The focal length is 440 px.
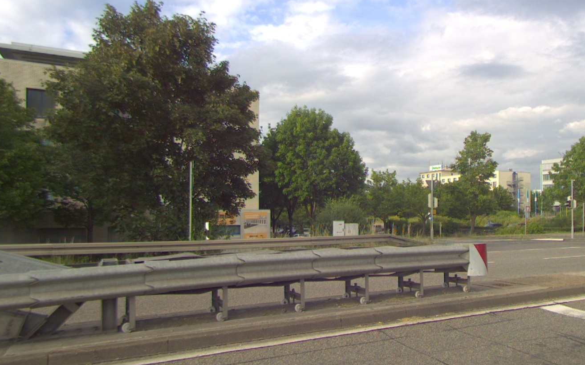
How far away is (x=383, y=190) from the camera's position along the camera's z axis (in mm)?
71919

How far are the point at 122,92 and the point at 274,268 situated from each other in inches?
448

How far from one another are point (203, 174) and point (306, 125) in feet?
74.9

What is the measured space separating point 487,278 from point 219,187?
481 inches

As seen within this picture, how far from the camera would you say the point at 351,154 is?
42224mm

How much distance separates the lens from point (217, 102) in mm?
16382

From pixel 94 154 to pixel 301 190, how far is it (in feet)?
88.6

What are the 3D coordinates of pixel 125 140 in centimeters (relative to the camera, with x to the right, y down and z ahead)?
(-692, -167, 1955)

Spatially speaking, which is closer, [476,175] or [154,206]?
[154,206]

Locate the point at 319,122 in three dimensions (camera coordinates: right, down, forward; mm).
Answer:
(2726, -5537, 42720)

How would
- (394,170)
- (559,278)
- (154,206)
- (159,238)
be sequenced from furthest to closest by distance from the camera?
(394,170) > (154,206) > (159,238) > (559,278)

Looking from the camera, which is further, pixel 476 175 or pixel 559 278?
pixel 476 175

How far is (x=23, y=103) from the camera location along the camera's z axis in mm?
36687

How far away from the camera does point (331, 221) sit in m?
34.6

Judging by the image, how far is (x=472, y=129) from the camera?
55392 mm

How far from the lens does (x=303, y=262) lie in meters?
5.68

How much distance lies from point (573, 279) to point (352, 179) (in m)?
37.4

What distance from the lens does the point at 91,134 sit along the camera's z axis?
646 inches

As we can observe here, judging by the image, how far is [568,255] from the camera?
1373 centimetres

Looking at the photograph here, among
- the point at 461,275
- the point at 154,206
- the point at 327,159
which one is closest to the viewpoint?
the point at 461,275

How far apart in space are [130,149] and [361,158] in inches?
1244

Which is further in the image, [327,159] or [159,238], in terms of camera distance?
[327,159]

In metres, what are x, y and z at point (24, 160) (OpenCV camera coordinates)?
(-12.44, -0.95, 22.45)
